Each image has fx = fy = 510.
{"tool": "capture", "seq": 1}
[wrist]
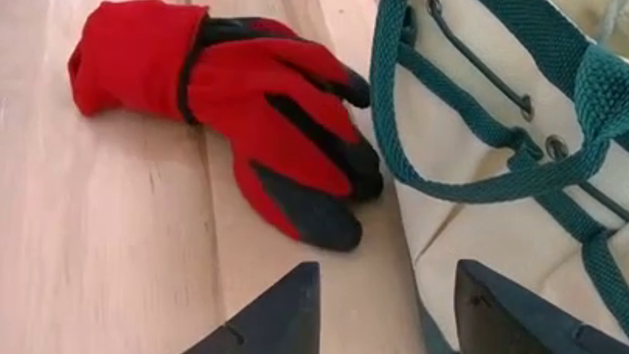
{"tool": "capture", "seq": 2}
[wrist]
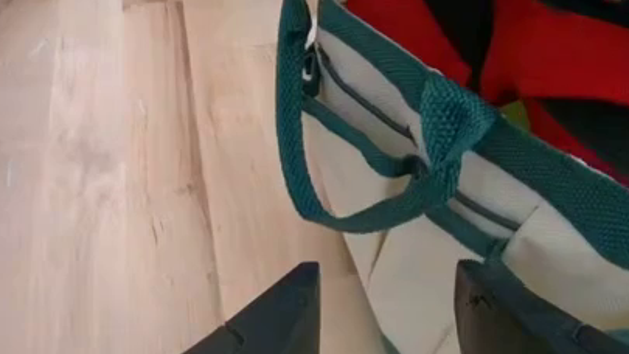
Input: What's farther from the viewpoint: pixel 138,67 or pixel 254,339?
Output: pixel 138,67
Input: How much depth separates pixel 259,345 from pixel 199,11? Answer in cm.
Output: 34 centimeters
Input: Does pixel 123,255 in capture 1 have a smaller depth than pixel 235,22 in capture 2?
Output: yes
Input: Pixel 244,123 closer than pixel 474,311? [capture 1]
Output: no
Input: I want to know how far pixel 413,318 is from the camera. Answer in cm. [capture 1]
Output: 25 centimeters
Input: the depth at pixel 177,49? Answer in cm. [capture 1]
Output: 27 centimeters
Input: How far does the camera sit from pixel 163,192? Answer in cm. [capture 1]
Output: 28 centimeters
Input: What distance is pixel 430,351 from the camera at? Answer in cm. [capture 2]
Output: 22 centimeters
